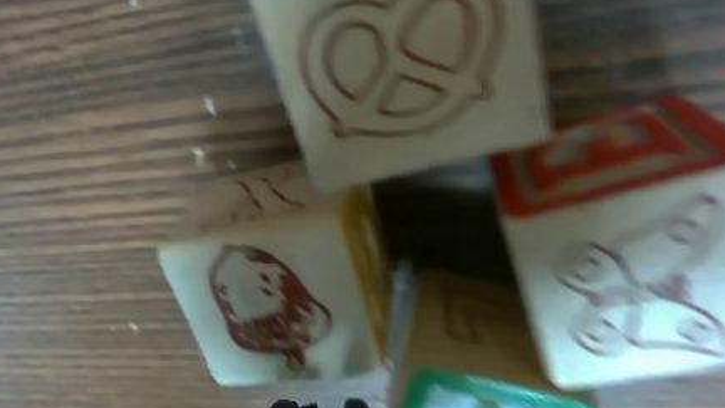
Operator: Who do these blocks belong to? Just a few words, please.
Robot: Can't tell from the photo.
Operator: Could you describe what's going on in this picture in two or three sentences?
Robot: Several pale toy blocks with line drawings on their faces are clustered together on a brown, wood-grained surface. Some of them also have colored sides or edges, including red, yellow and green. The picture is somewhat blurry, and a few small light specks are scattered on the surface.
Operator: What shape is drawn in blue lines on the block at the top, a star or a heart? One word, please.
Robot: Pretzel (brown)
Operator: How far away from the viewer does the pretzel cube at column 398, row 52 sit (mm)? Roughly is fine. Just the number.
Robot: 65
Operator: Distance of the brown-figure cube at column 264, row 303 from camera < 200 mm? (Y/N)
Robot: Y
